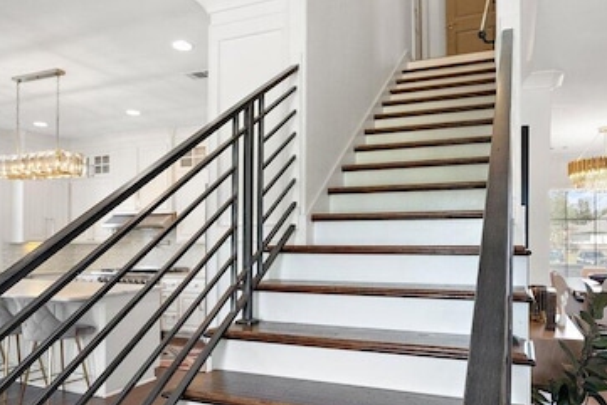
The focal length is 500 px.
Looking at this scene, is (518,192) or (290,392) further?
(518,192)

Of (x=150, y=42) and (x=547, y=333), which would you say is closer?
(x=547, y=333)

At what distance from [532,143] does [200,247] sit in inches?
174

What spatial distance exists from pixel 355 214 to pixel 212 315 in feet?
3.54

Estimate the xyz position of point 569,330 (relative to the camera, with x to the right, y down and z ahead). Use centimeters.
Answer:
(185, 89, 326)

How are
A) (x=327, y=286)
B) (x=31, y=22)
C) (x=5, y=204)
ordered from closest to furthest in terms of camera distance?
(x=327, y=286) < (x=31, y=22) < (x=5, y=204)

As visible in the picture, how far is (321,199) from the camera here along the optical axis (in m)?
3.18

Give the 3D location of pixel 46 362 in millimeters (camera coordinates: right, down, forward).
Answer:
(-2320, 1470, 4682)

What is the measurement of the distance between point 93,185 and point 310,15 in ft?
19.9

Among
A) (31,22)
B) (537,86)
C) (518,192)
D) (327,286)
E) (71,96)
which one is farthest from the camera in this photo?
(71,96)

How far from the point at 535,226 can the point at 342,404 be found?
3406mm

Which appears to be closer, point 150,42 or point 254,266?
point 254,266

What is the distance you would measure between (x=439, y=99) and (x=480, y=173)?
1.38 m

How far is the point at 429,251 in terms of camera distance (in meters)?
2.34

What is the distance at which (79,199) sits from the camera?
8.16m

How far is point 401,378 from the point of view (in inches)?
70.7

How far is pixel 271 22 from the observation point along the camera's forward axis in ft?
9.94

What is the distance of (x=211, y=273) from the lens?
3220 millimetres

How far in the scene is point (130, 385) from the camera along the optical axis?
1659 mm

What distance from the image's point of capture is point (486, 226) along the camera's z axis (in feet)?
3.27

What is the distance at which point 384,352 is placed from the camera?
182 centimetres

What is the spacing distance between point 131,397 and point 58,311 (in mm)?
931

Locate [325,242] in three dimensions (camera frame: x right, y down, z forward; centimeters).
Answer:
(14, 25, 294)
